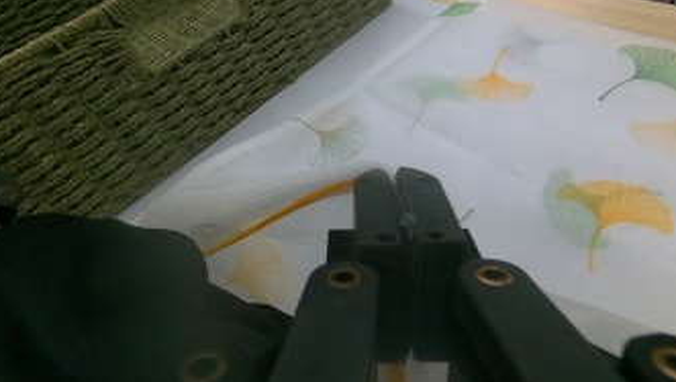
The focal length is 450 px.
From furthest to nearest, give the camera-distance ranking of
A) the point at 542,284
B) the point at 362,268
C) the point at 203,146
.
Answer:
the point at 203,146, the point at 542,284, the point at 362,268

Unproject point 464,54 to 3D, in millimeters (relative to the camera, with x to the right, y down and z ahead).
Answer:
(100, -107, 341)

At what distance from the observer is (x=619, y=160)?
0.250 metres

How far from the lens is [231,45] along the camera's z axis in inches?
12.83

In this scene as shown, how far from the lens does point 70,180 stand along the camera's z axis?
0.960 ft

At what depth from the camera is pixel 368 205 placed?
0.326 feet

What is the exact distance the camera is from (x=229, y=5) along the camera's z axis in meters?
0.314

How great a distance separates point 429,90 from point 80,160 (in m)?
0.243

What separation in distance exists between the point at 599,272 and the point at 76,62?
12.28 inches

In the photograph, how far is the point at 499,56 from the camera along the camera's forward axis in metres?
0.330

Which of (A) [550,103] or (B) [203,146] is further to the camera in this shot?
(B) [203,146]

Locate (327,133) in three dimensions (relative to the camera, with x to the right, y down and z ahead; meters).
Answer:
(-0.007, -0.042, 0.322)

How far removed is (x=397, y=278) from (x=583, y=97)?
0.264 metres

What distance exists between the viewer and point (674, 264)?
0.678 feet

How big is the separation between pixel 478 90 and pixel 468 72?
2.2 centimetres

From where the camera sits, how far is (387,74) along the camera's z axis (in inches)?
13.74

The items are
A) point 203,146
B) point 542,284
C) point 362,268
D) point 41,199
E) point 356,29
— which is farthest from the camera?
point 356,29

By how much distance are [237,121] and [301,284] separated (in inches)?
6.35

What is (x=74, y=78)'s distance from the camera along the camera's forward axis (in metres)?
0.270

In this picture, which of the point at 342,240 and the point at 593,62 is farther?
the point at 593,62

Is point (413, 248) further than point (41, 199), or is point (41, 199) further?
point (41, 199)

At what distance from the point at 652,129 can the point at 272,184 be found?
238mm

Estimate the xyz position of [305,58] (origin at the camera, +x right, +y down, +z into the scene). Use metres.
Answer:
(-0.027, -0.112, 0.373)
